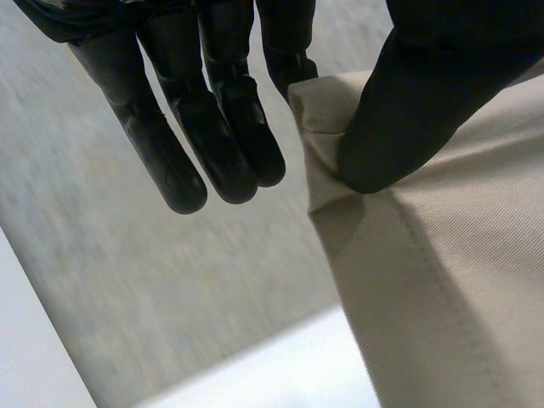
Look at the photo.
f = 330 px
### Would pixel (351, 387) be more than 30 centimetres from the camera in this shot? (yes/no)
Yes.

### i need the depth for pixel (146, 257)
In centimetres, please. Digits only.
58.3

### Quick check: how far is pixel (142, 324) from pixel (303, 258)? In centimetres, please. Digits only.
31.3

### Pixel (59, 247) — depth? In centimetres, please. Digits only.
56.0

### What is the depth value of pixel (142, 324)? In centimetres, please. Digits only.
58.9

